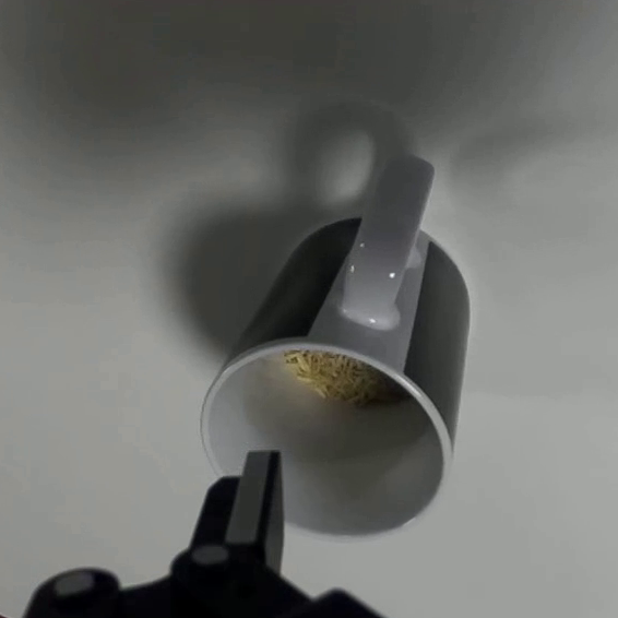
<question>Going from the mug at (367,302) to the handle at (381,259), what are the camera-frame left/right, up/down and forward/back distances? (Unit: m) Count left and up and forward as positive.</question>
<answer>[-0.004, 0.012, -0.010]</answer>
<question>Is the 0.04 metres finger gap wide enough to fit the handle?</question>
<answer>Yes</answer>
